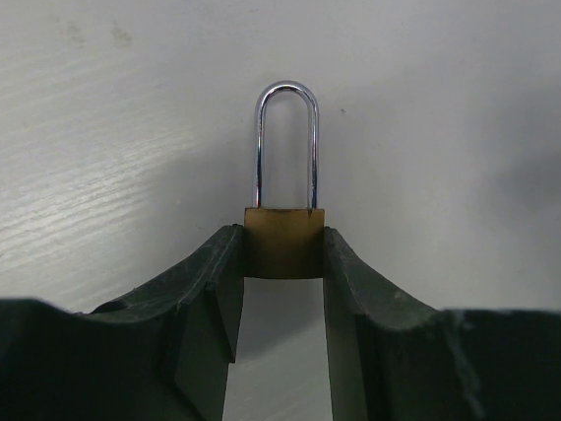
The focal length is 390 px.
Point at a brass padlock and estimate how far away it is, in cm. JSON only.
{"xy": [283, 237], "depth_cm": 14.0}
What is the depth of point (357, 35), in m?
0.171
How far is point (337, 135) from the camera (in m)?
0.168
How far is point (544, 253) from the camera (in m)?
0.201
